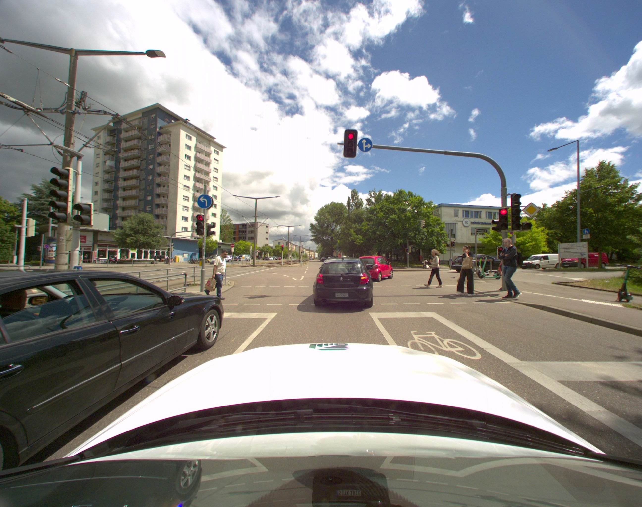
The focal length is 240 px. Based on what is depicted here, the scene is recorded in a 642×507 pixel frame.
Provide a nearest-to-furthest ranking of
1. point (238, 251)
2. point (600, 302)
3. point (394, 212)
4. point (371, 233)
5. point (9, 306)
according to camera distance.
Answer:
1. point (9, 306)
2. point (600, 302)
3. point (394, 212)
4. point (371, 233)
5. point (238, 251)

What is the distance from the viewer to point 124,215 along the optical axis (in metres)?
65.8

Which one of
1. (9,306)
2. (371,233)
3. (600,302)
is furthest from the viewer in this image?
(371,233)

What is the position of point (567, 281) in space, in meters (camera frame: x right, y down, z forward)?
(13.01, 1.56, 12.94)

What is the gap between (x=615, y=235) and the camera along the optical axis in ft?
60.5

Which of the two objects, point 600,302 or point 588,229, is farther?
point 588,229

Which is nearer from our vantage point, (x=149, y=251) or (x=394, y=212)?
(x=394, y=212)

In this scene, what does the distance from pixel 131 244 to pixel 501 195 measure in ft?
170

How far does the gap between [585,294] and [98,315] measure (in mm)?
13935

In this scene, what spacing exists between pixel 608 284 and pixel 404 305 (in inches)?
530

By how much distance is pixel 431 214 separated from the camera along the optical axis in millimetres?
40870

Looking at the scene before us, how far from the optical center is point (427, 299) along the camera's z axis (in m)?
7.92

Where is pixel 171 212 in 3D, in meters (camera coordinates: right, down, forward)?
(-39.80, -10.23, 62.17)

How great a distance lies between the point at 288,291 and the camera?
984cm

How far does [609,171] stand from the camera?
18.9 m

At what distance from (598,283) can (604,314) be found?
11005 mm

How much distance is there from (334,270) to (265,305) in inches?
96.3

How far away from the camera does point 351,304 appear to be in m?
6.94

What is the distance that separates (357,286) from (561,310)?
4.92m

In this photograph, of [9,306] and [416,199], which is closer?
[9,306]

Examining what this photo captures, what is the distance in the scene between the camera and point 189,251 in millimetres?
61431

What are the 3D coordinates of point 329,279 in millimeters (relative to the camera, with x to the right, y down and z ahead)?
(108, 726, 6475)

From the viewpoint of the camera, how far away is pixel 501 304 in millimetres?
6962
